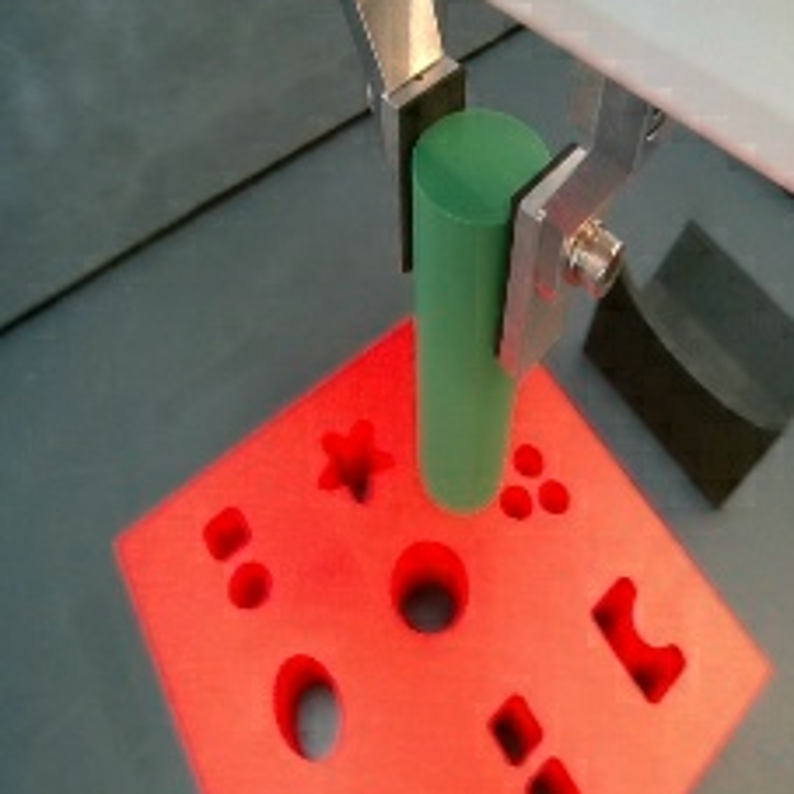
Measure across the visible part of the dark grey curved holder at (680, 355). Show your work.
Real size ≈ 11.0 cm
Edge pixels: (643, 418), (766, 294)
Size in pixels = sqrt((766 - 643)^2 + (418 - 294)^2) = 175 px
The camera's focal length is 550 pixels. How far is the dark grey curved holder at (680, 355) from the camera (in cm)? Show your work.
Distance from the camera = focal length * real size / size in pixels = 550 * 11.0 / 175 = 34.6 cm
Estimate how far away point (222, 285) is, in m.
0.400
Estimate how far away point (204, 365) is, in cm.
37.2
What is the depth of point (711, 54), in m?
0.064
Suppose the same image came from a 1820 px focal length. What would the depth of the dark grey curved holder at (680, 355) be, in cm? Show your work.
Distance from the camera = focal length * real size / size in pixels = 1820 * 11.0 / 175 = 114.4 cm
